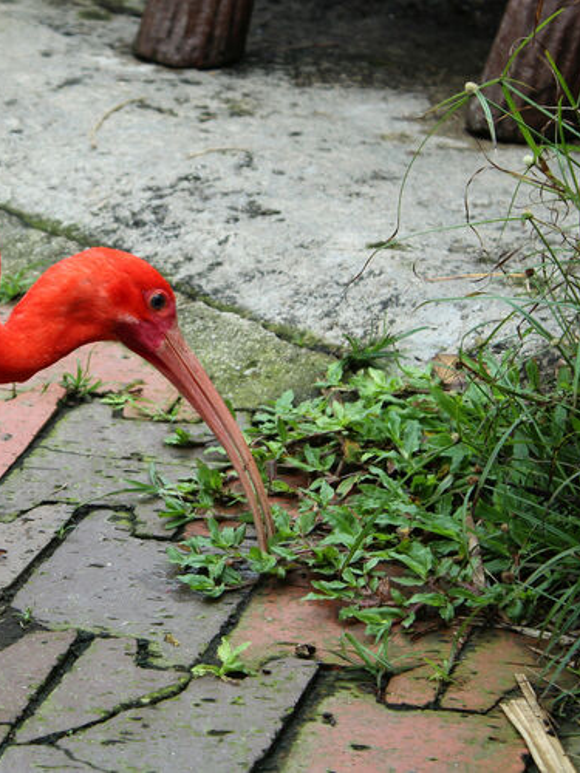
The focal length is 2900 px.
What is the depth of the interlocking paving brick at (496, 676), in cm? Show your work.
Edges: (440, 708), (534, 650)
Physical span: about 19.3 cm
Span in the image = sqrt((534 - 440)^2 + (708 - 650)^2) = 110 px
Distance from the camera = focal length * physical span / span in the image = 2900 * 19.3 / 110 = 508.8 cm
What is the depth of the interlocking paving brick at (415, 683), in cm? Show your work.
Edges: (386, 687), (440, 687)
Physical span: about 9.5 cm
Span in the image = 440 - 386 = 54 px
Distance from the camera = focal length * physical span / span in the image = 2900 * 9.5 / 54 = 510.2 cm
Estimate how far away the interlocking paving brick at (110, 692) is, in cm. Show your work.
Edges: (15, 737), (188, 673)
Physical span: about 32.5 cm
Span in the image = sqrt((188 - 15)^2 + (737 - 673)^2) = 184 px
Distance from the camera = focal length * physical span / span in the image = 2900 * 32.5 / 184 = 512.2 cm
